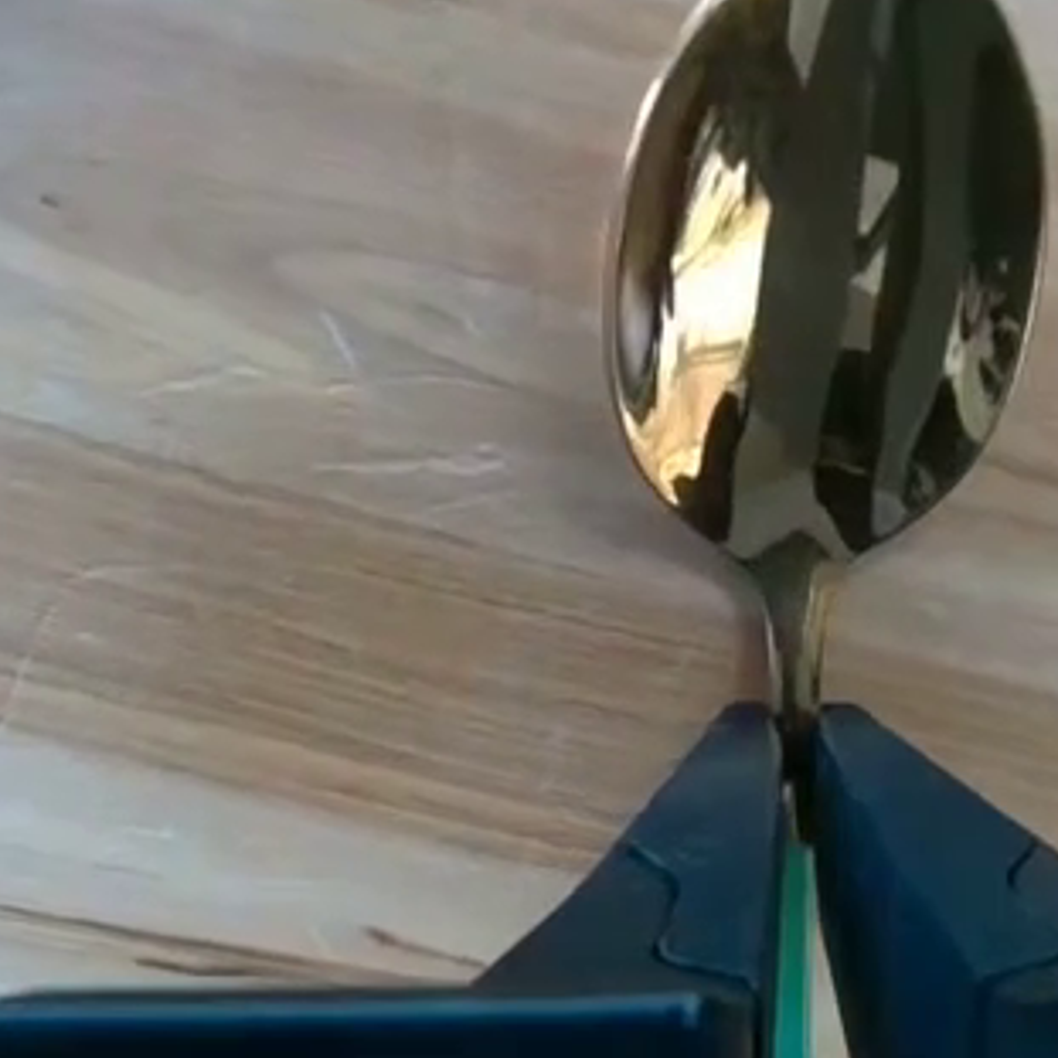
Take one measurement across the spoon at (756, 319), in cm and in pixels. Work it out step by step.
Actual size: about 3.6 cm
Endpoints: (604, 306), (1024, 344)
Size in the image = sqrt((1024 - 604)^2 + (344 - 306)^2) = 422 px
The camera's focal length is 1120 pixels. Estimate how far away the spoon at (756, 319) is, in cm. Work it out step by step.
Distance = focal length * actual size / size in the image = 1120 * 3.6 / 422 = 9.6 cm
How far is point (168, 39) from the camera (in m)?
0.090
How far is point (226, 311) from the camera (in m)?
0.096
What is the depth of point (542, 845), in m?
0.111
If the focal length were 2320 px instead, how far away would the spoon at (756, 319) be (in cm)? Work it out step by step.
Distance = focal length * actual size / size in the image = 2320 * 3.6 / 422 = 19.8 cm
